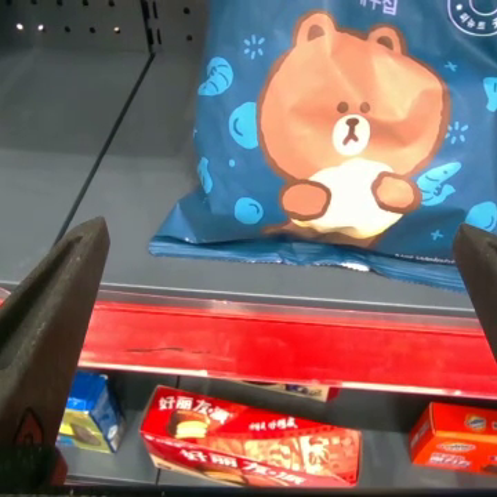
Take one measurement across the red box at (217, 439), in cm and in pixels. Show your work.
Real size ~ 21.9 cm
Endpoints: (142, 422), (357, 472)
Size in pixels = sqrt((357 - 142)**2 + (472 - 422)**2) = 221 px
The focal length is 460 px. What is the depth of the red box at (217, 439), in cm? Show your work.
Distance from the camera = focal length * real size / size in pixels = 460 * 21.9 / 221 = 45.6 cm
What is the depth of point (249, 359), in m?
0.22
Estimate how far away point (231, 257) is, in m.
0.23
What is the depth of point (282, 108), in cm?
17.6
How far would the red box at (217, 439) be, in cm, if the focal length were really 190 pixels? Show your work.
Distance from the camera = focal length * real size / size in pixels = 190 * 21.9 / 221 = 18.8 cm
